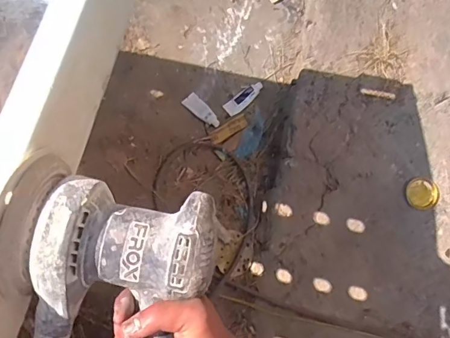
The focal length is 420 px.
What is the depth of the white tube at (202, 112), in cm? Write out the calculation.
Edge pixels: (186, 97), (219, 125)
True size ≈ 15.0 cm
Size in the image = sqrt((219 - 186)^2 + (125 - 97)^2) = 43 px
Depth = focal length * true size / size in the image = 420 * 15.0 / 43 = 146.5 cm
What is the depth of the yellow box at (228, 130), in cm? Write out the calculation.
Edge pixels: (211, 140), (246, 117)
True size ≈ 14.2 cm
Size in the image = sqrt((246 - 211)^2 + (140 - 117)^2) = 42 px
Depth = focal length * true size / size in the image = 420 * 14.2 / 42 = 142.0 cm
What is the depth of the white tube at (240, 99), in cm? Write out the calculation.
Edge pixels: (226, 112), (262, 84)
True size ≈ 16.0 cm
Size in the image = sqrt((262 - 226)^2 + (112 - 84)^2) = 46 px
Depth = focal length * true size / size in the image = 420 * 16.0 / 46 = 146.1 cm
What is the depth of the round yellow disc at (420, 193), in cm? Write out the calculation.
Edge pixels: (404, 193), (439, 193)
True size ≈ 10.7 cm
Size in the image = 439 - 404 = 35 px
Depth = focal length * true size / size in the image = 420 * 10.7 / 35 = 128.4 cm
